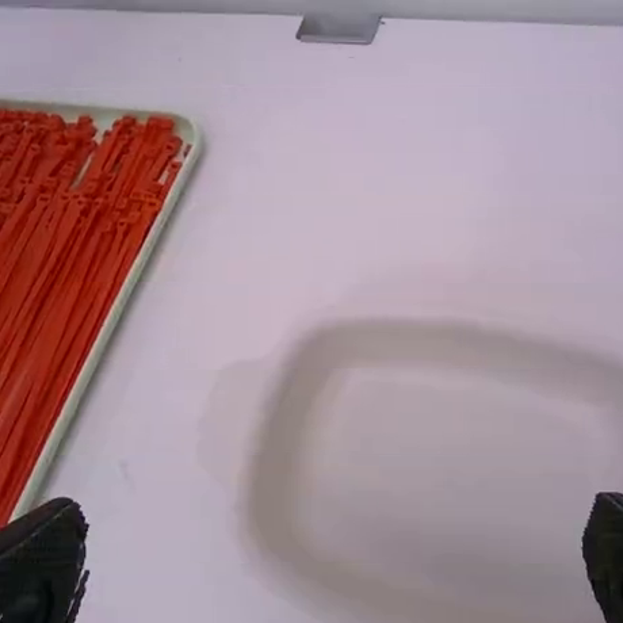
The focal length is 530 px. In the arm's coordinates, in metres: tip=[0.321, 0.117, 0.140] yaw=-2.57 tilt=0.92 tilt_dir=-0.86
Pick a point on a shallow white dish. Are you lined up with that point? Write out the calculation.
Shallow white dish: at (469, 448)
Where the gripper would land if it went straight down: (404, 566)
Gap right in the image: about 0.035 m
Gap up in the image: about 0.053 m
Image right, in the arm's axes = (cos(yaw), sin(yaw)) = (cos(-2.57), sin(-2.57)) = (-0.841, -0.541)
Image up, in the arm's axes = (-sin(yaw), cos(yaw)) = (0.541, -0.841)
Move = gap right * image right + gap up * image up = 0.035 * (-0.841, -0.541) + 0.053 * (0.541, -0.841) = (-0.001, -0.064) m
Goal = tip + move = (0.321, 0.117) + (-0.001, -0.064) = (0.320, 0.053) m
Length of the move = sqrt((-0.001)^2 + (-0.064)^2) = 0.064 m
Lined up (within 0.02 m)? 0.064 >= 0.02, so no
